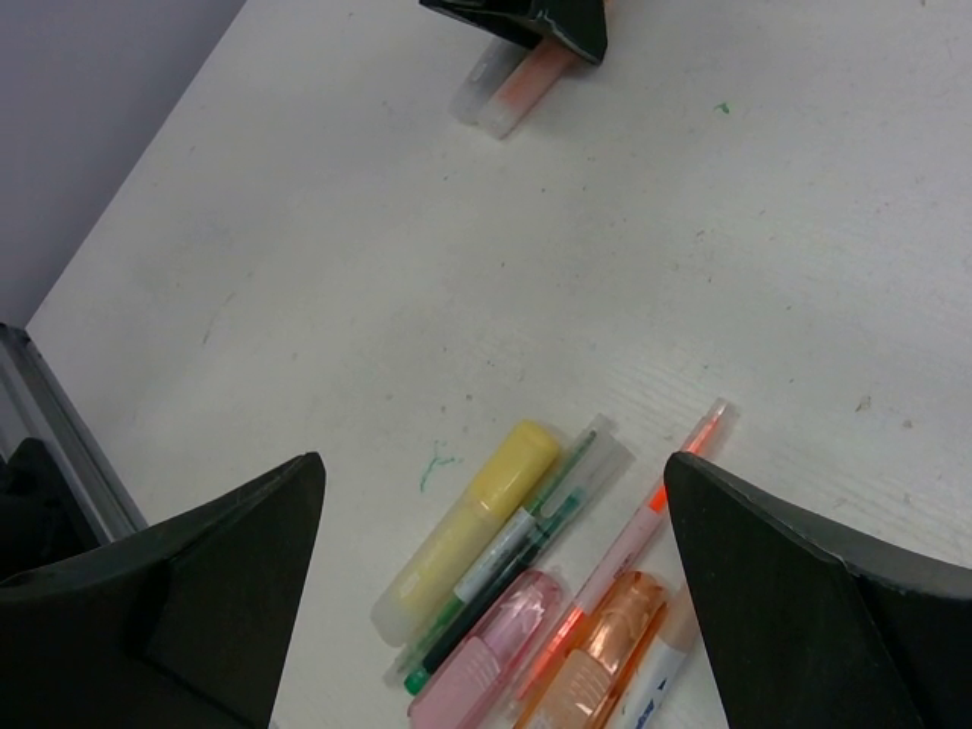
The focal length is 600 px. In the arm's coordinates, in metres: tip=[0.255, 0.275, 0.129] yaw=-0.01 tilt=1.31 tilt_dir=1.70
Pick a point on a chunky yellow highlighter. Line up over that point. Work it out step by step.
Chunky yellow highlighter: at (463, 524)
Going straight down, the gripper lands at: (629, 516)
Gap right in the picture ≈ -0.070 m
Gap up in the picture ≈ 0.000 m
Picture right, in the arm's axes = (cos(yaw), sin(yaw)) = (cos(-0.01), sin(-0.01)) = (1.000, -0.010)
Picture up, in the arm's axes = (-sin(yaw), cos(yaw)) = (0.010, 1.000)
Move = gap right × picture right + gap up × picture up = -0.070 × (1.000, -0.010) + 0.000 × (0.010, 1.000) = (-0.070, 0.001) m
New position = tip + move = (0.255, 0.275) + (-0.070, 0.001) = (0.185, 0.276) m
Distance to move = √((-0.070)² + 0.001²) = 0.070 m
Lined up before moving (within 0.02 m)? 0.070 ≥ 0.02, so no
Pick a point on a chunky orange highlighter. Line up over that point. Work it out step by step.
Chunky orange highlighter: at (600, 676)
Going straight down, the gripper lands at: (629, 516)
Gap right in the picture ≈ -0.012 m
Gap up in the picture ≈ -0.058 m
Picture right, in the arm's axes = (cos(yaw), sin(yaw)) = (cos(-0.01), sin(-0.01)) = (1.000, -0.010)
Picture up, in the arm's axes = (-sin(yaw), cos(yaw)) = (0.010, 1.000)
Move = gap right × picture right + gap up × picture up = -0.012 × (1.000, -0.010) + (-0.058) × (0.010, 1.000) = (-0.013, -0.058) m
New position = tip + move = (0.255, 0.275) + (-0.013, -0.058) = (0.242, 0.217) m
Distance to move = √((-0.013)² + (-0.058)²) = 0.059 m
Lined up before moving (within 0.02 m)? 0.059 ≥ 0.02, so no
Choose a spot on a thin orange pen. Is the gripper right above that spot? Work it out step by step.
Thin orange pen: at (646, 509)
Going straight down, the gripper lands at: (629, 516)
Gap right in the picture ≈ 0.009 m
Gap up in the picture ≈ 0.002 m
Picture right, in the arm's axes = (cos(yaw), sin(yaw)) = (cos(-0.01), sin(-0.01)) = (1.000, -0.010)
Picture up, in the arm's axes = (-sin(yaw), cos(yaw)) = (0.010, 1.000)
Move = gap right × picture right + gap up × picture up = 0.009 × (1.000, -0.010) + 0.002 × (0.010, 1.000) = (0.009, 0.002) m
New position = tip + move = (0.255, 0.275) + (0.009, 0.002) = (0.264, 0.277) m
Distance to move = √(0.009² + 0.002²) = 0.009 m
Lined up (within 0.02 m)? 0.009 < 0.02, so yes
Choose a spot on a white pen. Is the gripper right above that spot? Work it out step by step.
White pen: at (661, 693)
Going straight down, the gripper lands at: (629, 516)
Gap right in the picture ≈ 0.008 m
Gap up in the picture ≈ -0.064 m
Picture right, in the arm's axes = (cos(yaw), sin(yaw)) = (cos(-0.01), sin(-0.01)) = (1.000, -0.010)
Picture up, in the arm's axes = (-sin(yaw), cos(yaw)) = (0.010, 1.000)
Move = gap right × picture right + gap up × picture up = 0.008 × (1.000, -0.010) + (-0.064) × (0.010, 1.000) = (0.007, -0.064) m
New position = tip + move = (0.255, 0.275) + (0.007, -0.064) = (0.262, 0.211) m
Distance to move = √(0.007² + (-0.064)²) = 0.064 m
Lined up (within 0.02 m)? 0.064 ≥ 0.02, so no
